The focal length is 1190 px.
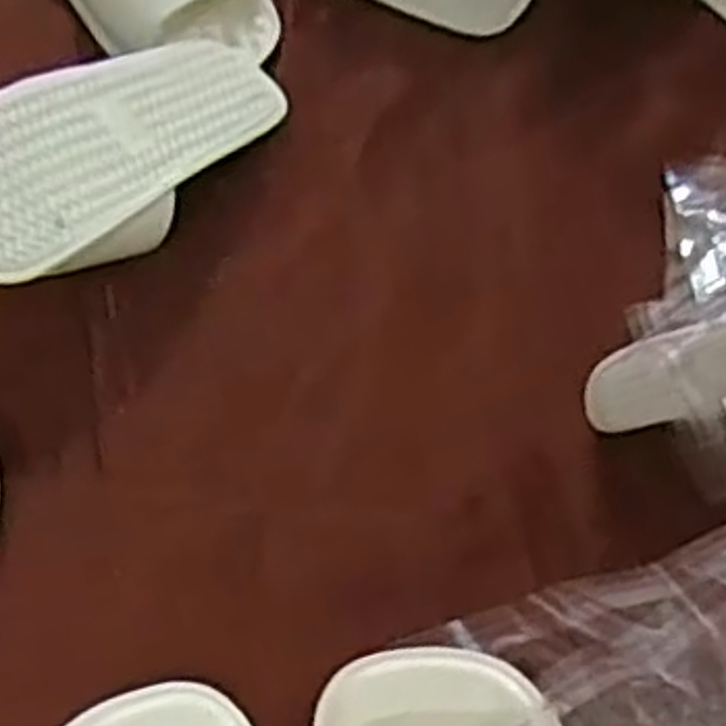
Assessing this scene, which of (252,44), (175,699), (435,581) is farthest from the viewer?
(252,44)

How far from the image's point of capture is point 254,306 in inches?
25.86

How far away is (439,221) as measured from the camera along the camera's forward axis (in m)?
0.708

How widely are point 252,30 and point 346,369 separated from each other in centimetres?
23.4

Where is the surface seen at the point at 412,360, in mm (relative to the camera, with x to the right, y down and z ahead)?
(26, 1, 656)

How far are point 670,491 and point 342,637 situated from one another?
18.7 centimetres

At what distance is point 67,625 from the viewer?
55.0cm

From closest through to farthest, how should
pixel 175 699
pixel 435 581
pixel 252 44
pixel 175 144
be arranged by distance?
pixel 175 699 < pixel 435 581 < pixel 175 144 < pixel 252 44

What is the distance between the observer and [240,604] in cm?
56.1

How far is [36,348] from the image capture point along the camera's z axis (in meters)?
0.635

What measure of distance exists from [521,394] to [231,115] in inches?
8.85

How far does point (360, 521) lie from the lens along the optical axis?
596 millimetres

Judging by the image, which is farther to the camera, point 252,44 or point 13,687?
point 252,44

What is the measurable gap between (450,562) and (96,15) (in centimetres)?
40.3

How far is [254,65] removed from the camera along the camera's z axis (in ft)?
2.398

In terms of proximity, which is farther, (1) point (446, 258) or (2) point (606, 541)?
(1) point (446, 258)

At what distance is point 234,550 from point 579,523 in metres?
0.175

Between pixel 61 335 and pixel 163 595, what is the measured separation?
0.162 m

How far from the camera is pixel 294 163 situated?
0.715 metres

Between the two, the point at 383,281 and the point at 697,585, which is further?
the point at 383,281

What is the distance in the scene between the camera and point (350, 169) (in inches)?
28.27

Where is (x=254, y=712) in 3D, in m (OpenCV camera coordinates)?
(-0.049, 0.160, 0.526)

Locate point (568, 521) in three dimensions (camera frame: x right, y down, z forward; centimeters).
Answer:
(10.4, 8.1, 60.6)
